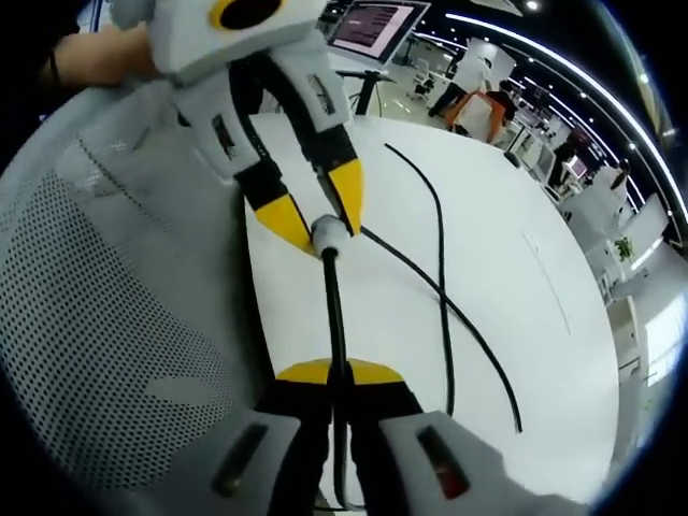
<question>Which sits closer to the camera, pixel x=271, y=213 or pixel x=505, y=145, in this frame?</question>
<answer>Pixel x=271, y=213</answer>
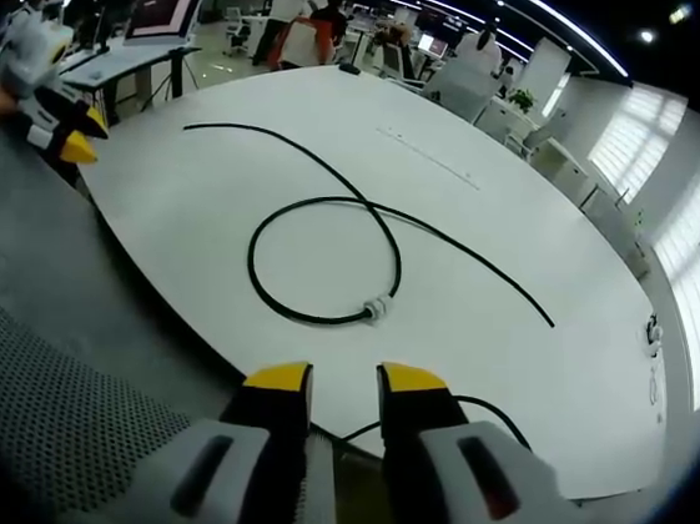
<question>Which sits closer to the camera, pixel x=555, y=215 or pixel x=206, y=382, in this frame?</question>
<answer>Pixel x=206, y=382</answer>
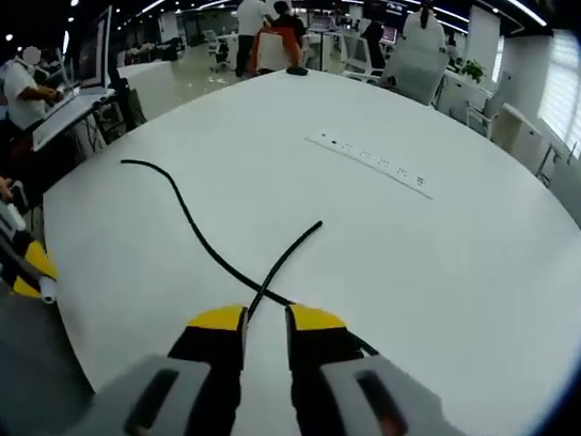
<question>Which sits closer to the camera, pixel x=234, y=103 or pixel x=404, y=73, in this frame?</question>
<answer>Pixel x=234, y=103</answer>
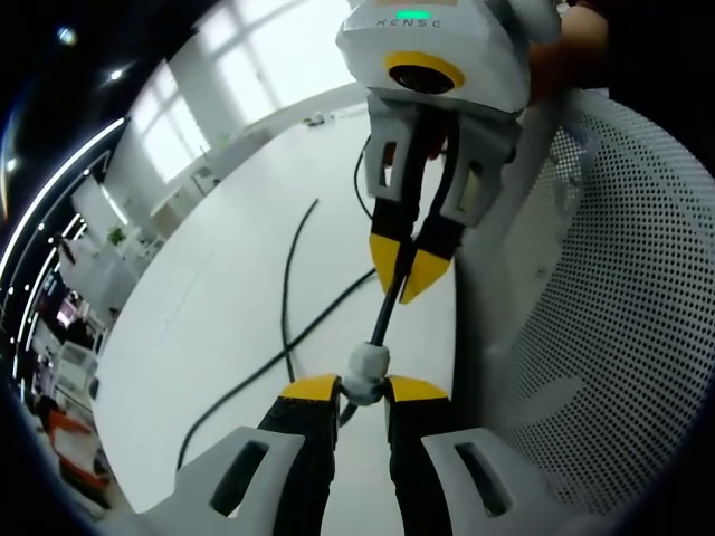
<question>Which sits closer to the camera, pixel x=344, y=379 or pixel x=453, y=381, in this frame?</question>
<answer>Pixel x=344, y=379</answer>
